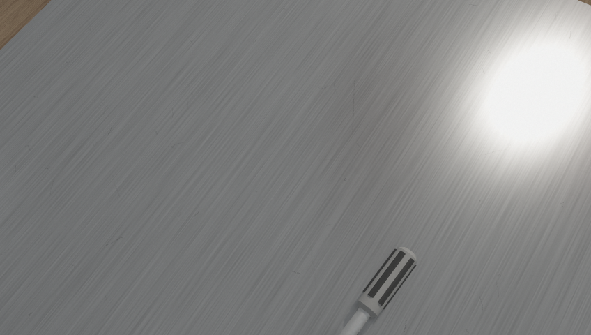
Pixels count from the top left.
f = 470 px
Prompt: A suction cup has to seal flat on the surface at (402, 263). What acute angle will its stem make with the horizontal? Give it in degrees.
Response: 82

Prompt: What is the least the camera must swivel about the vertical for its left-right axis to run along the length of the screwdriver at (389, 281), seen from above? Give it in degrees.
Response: 50

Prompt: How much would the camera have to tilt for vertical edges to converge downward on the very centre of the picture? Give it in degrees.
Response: 23

